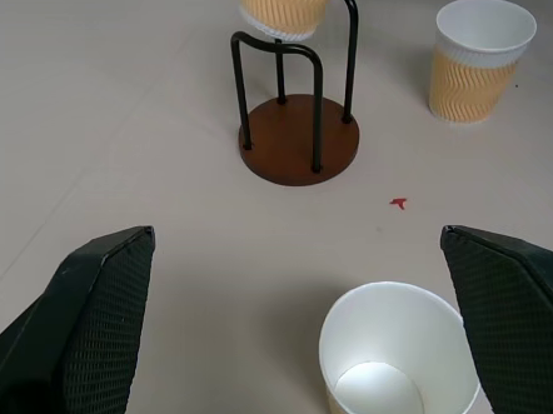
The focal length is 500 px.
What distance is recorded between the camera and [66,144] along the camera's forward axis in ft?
1.43

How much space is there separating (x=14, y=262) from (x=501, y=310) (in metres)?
0.37

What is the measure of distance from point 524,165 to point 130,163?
32.3 cm

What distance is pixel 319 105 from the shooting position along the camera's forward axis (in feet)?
1.14

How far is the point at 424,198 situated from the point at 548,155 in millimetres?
112

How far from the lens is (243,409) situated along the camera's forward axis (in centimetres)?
29.6

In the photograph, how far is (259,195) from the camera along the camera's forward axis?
394 millimetres

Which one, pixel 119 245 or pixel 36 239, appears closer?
pixel 119 245

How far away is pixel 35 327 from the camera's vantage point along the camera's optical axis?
6.3 cm

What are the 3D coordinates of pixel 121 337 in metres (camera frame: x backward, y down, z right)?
(-0.081, 0.022, -0.026)

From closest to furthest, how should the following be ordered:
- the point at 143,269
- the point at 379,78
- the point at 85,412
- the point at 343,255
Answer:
the point at 85,412 < the point at 143,269 < the point at 343,255 < the point at 379,78

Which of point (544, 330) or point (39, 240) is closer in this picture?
point (544, 330)

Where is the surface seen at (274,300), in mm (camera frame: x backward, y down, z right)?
(-338, 64, -2)

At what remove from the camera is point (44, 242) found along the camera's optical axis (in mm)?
372

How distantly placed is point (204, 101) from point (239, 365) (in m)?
0.25

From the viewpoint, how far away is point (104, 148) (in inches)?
17.02

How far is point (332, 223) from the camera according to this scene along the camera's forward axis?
0.38m

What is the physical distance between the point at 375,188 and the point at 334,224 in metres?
0.05

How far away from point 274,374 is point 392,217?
5.82 inches

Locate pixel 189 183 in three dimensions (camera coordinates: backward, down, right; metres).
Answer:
(-0.404, -0.019, -0.072)

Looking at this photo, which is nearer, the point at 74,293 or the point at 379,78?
the point at 74,293

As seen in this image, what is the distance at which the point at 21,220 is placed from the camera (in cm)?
38.6

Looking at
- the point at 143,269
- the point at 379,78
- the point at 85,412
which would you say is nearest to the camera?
the point at 85,412
